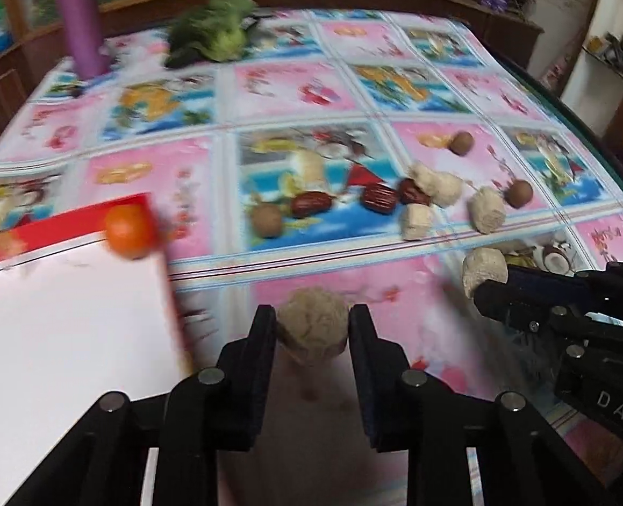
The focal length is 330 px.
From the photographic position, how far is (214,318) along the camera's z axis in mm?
177

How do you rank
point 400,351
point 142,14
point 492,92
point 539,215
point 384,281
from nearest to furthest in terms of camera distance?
point 400,351 < point 384,281 < point 539,215 < point 492,92 < point 142,14

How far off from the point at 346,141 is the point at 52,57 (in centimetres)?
135.5

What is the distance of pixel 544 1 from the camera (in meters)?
0.965

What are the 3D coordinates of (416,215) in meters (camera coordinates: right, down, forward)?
(0.067, -0.023, 0.203)

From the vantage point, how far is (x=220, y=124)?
0.919 ft

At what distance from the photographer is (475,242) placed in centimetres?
22.0

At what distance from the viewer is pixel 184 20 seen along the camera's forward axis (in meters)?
0.287

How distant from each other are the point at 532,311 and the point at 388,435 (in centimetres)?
9.3

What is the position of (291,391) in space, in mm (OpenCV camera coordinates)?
(-10, 70, 156)

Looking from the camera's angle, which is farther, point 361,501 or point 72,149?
point 72,149

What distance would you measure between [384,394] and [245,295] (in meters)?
0.124

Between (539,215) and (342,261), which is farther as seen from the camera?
(539,215)

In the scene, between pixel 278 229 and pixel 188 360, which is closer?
pixel 188 360

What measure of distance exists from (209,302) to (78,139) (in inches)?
9.79

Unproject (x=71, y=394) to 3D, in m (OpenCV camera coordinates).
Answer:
(-0.129, 0.079, 0.132)

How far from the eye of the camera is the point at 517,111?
1.169 feet

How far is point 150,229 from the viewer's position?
0.577 ft

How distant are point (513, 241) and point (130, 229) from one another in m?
0.265

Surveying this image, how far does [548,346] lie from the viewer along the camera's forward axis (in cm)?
9.7

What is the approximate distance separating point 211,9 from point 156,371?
0.382m

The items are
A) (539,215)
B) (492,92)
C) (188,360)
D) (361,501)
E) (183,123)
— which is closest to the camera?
(361,501)

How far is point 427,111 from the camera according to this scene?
31.9 centimetres
